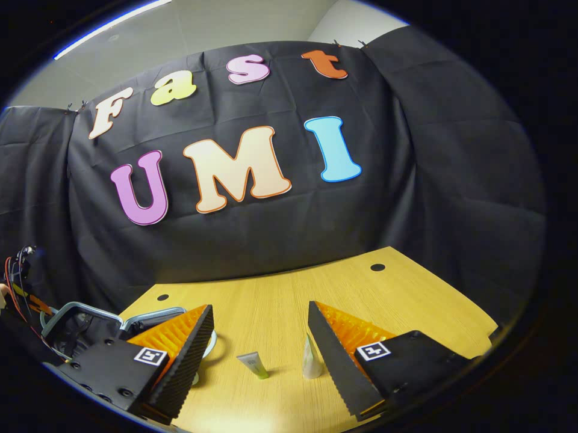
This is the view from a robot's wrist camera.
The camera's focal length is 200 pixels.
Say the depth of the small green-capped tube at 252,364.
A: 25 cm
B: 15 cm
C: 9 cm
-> A
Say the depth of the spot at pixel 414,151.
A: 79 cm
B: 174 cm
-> A
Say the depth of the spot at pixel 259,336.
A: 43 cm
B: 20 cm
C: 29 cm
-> A
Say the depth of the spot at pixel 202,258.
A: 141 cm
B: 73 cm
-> B
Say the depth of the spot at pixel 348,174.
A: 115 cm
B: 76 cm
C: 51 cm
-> B
